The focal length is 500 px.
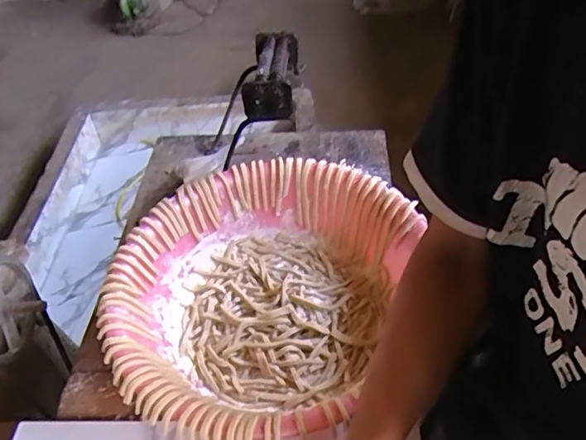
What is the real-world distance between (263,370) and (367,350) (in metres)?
0.14

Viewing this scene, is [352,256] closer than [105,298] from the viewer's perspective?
No

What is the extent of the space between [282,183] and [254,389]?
0.31 meters

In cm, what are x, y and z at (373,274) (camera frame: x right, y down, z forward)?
(11.8, 7.9, 73.8)

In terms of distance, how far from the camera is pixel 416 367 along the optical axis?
0.43 metres

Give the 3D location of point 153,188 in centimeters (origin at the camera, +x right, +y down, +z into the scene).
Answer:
(-26.3, -6.0, 95.3)

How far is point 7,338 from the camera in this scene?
94.7 cm

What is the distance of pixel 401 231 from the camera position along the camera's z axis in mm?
687

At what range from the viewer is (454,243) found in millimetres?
412

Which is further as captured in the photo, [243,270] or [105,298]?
[243,270]

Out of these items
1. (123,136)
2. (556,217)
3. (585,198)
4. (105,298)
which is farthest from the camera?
(123,136)

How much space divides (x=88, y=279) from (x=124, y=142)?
75.8 cm

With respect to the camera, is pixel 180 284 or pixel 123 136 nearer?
pixel 180 284

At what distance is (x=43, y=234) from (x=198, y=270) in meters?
1.41

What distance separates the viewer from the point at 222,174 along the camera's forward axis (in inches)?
30.40

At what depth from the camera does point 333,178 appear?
75.5 cm

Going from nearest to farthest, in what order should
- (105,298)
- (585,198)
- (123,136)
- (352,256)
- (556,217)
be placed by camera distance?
(585,198) < (556,217) < (105,298) < (352,256) < (123,136)

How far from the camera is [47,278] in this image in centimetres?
188.2

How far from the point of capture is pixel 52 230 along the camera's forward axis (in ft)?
6.48

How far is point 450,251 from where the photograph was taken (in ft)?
1.36

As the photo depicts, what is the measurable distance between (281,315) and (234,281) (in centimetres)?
10.4

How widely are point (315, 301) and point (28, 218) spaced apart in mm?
1575

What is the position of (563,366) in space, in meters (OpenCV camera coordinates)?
(0.187, 0.101, 0.348)
